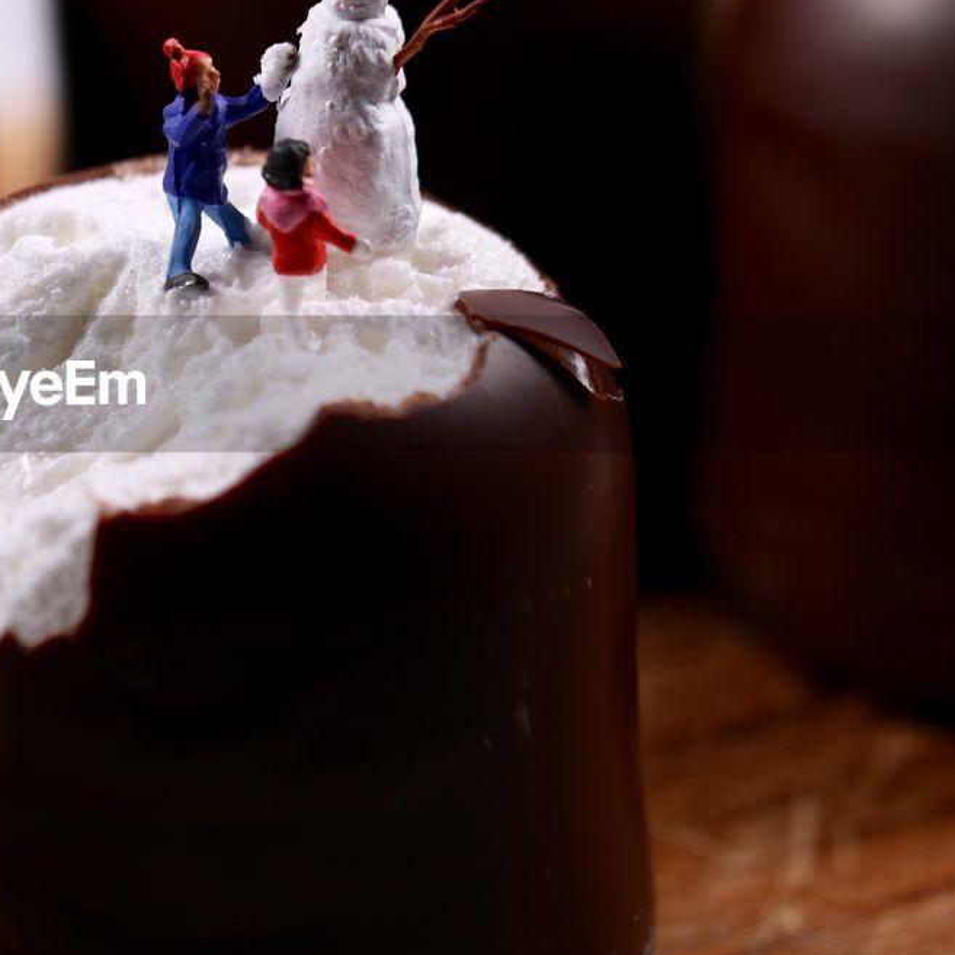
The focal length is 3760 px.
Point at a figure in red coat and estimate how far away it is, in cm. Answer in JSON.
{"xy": [297, 220], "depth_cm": 24.0}
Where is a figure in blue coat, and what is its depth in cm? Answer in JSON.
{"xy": [208, 151], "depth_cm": 24.2}
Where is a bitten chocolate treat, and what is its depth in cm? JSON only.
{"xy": [221, 631], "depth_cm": 23.2}
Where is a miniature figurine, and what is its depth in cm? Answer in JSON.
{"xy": [365, 79], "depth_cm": 24.1}
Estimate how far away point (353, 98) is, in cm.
24.2
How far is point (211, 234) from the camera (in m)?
0.249
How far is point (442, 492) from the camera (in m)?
0.235
